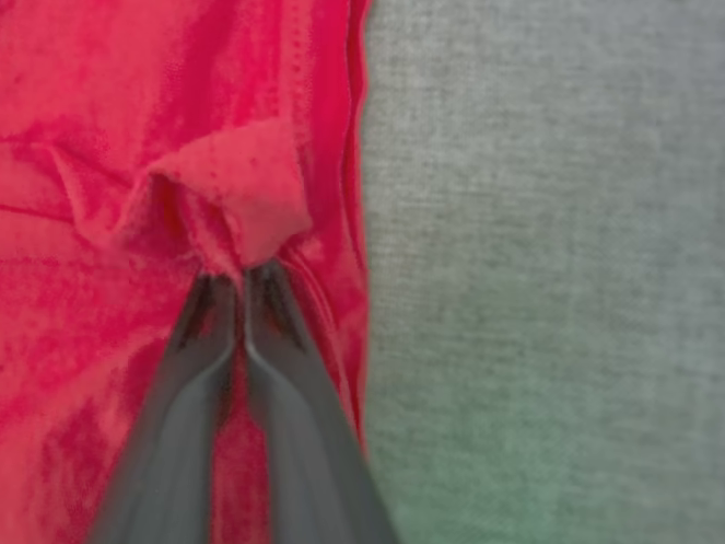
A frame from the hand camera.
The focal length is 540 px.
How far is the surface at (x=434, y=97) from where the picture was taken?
102 mm.
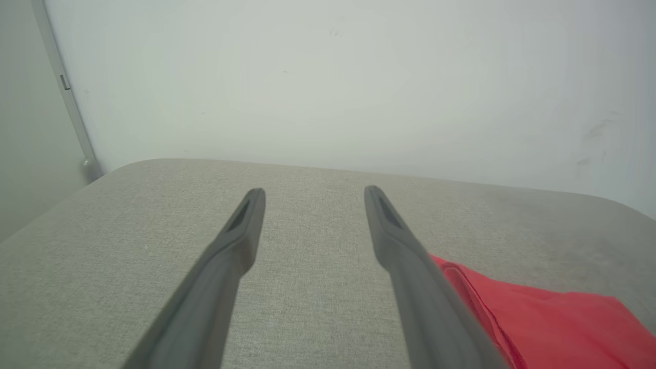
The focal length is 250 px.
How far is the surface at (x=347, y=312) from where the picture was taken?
234 mm.
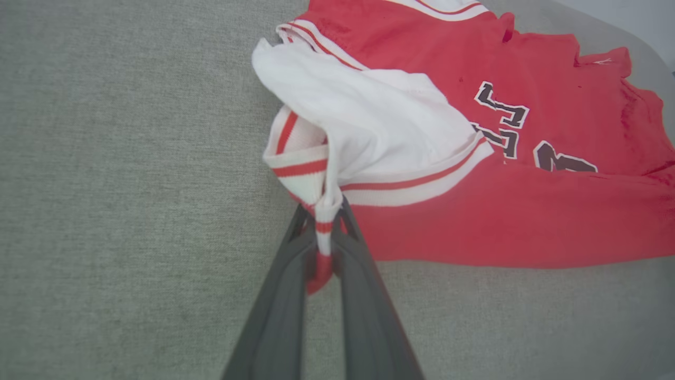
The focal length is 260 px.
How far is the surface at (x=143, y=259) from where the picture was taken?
134 mm.
